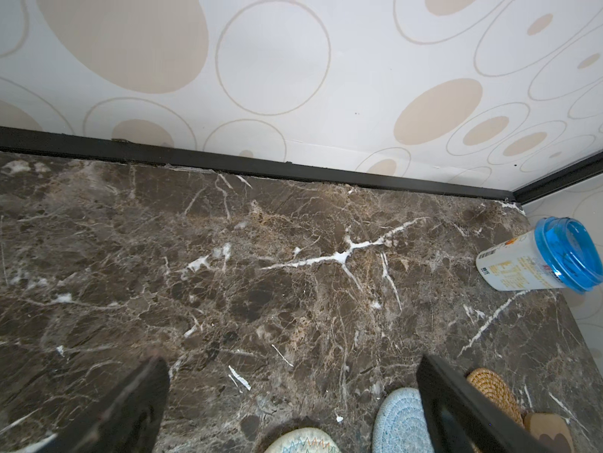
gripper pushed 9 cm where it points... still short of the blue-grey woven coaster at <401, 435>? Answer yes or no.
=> No.
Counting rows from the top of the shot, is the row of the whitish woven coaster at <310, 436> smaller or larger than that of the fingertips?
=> Larger.
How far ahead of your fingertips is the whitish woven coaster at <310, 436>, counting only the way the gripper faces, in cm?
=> About 5.5 cm.
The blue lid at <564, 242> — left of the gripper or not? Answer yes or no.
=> No.
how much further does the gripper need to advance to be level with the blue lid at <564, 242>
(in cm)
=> About 20.9 cm.
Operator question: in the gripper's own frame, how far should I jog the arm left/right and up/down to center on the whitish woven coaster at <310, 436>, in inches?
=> Right 0.6 in, down 6.3 in.
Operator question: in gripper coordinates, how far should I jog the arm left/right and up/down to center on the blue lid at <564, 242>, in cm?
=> Right 33.7 cm, down 7.1 cm.
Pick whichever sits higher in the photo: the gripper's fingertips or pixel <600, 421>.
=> The gripper's fingertips.
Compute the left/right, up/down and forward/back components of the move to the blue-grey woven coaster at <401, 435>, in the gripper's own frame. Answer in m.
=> Right 0.106 m, down 0.197 m, forward 0.074 m.
